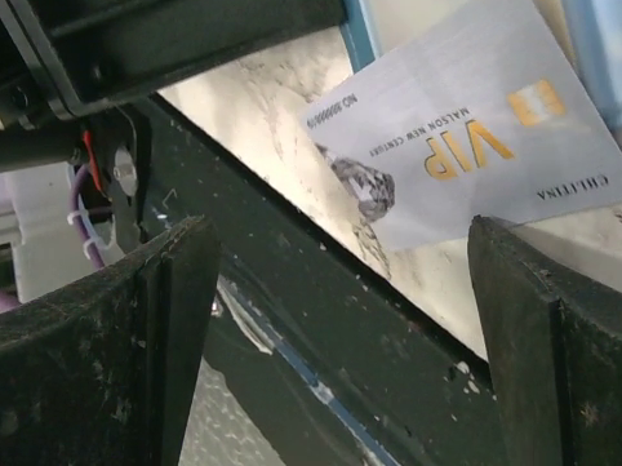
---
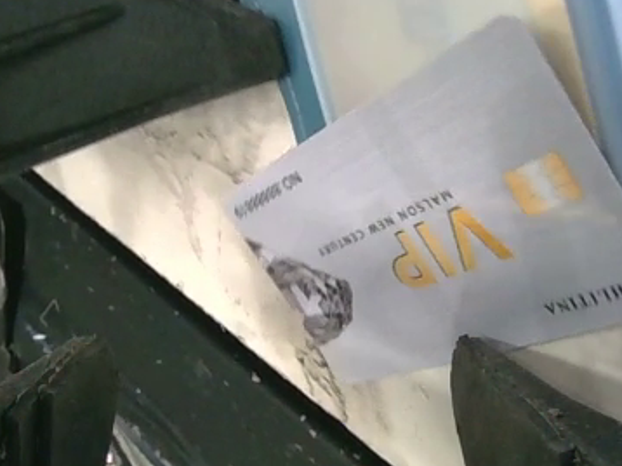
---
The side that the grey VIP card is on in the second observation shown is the right.
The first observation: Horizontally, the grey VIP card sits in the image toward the right.
